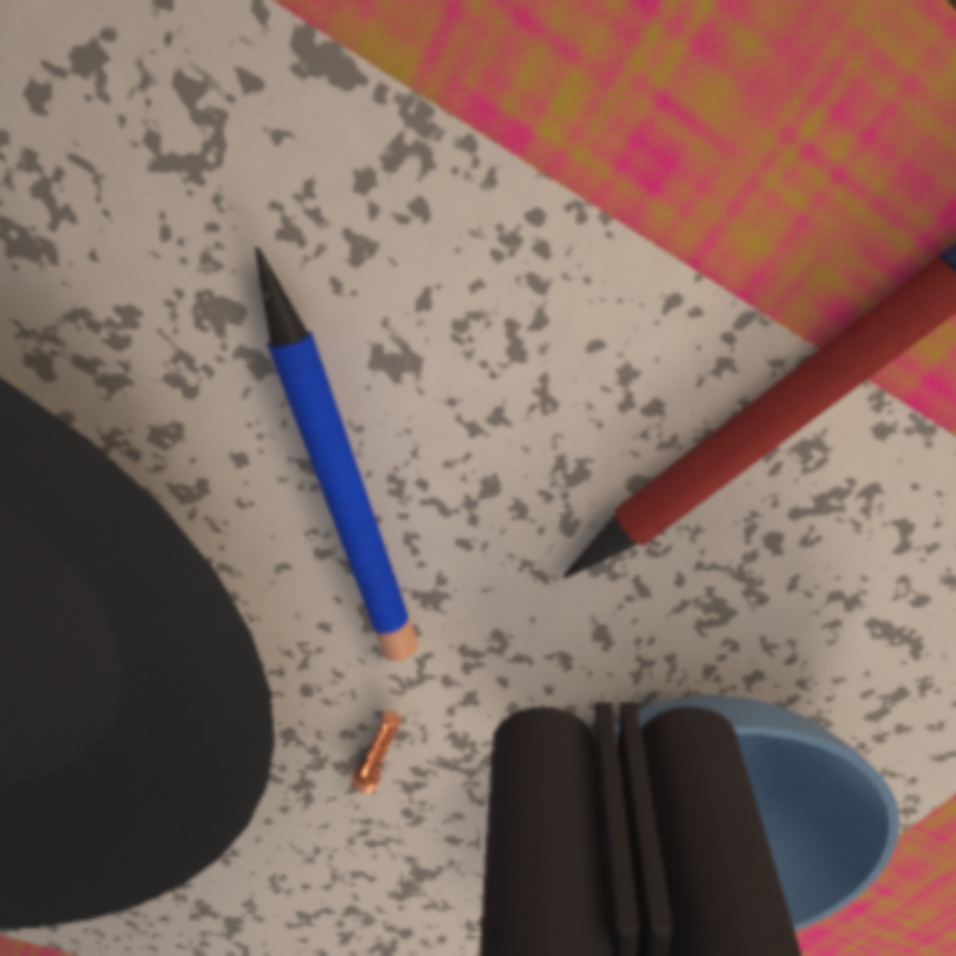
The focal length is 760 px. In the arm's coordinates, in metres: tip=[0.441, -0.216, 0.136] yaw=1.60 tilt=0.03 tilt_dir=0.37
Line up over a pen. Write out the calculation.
Pen: pixel (334, 466)
Going straight down, the gripper lands at: (569, 403)
Error right in the image ≈ -0.057 m
Error up in the image ≈ -0.012 m
Image right, in the arm's axes = (cos(yaw), sin(yaw)) = (cos(1.60), sin(1.60)) = (-0.029, 1.000)
Image up, in the arm's axes = (-sin(yaw), cos(yaw)) = (-1.000, -0.029)
Move = error right × image right + error up × image up = -0.057 × (-0.029, 1.000) + (-0.012) × (-1.000, -0.029) = (0.014, -0.057) m
Goal = tip + move = (0.441, -0.216) + (0.014, -0.057) = (0.455, -0.273) m
Length of the move = √(0.014² + (-0.057)²) = 0.059 m
Lined up to begin with (within 0.02 m)? 0.059 ≥ 0.02, so no
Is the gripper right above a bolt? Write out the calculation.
Bolt: pixel (374, 753)
Going straight down, the gripper lands at: (569, 403)
Error right in the image ≈ -0.060 m
Error up in the image ≈ -0.120 m
Image right, in the arm's axes = (cos(yaw), sin(yaw)) = (cos(1.60), sin(1.60)) = (-0.029, 1.000)
Image up, in the arm's axes = (-sin(yaw), cos(yaw)) = (-1.000, -0.029)
Move = error right × image right + error up × image up = -0.060 × (-0.029, 1.000) + (-0.120) × (-1.000, -0.029) = (0.122, -0.057) m
Goal = tip + move = (0.441, -0.216) + (0.122, -0.057) = (0.563, -0.273) m
Length of the move = √(0.122² + (-0.057)²) = 0.135 m
Lined up (within 0.02 m)? 0.135 ≥ 0.02, so no
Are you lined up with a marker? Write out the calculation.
Marker: pixel (812, 387)
Going straight down, the gripper lands at: (569, 403)
Error right in the image ≈ 0.055 m
Error up in the image ≈ 0.009 m
Image right, in the arm's axes = (cos(yaw), sin(yaw)) = (cos(1.60), sin(1.60)) = (-0.029, 1.000)
Image up, in the arm's axes = (-sin(yaw), cos(yaw)) = (-1.000, -0.029)
Move = error right × image right + error up × image up = 0.055 × (-0.029, 1.000) + 0.009 × (-1.000, -0.029) = (-0.011, 0.055) m
Goal = tip + move = (0.441, -0.216) + (-0.011, 0.055) = (0.430, -0.161) m
Length of the move = √((-0.011)² + 0.055²) = 0.056 m
Lined up (within 0.02 m)? 0.056 ≥ 0.02, so no
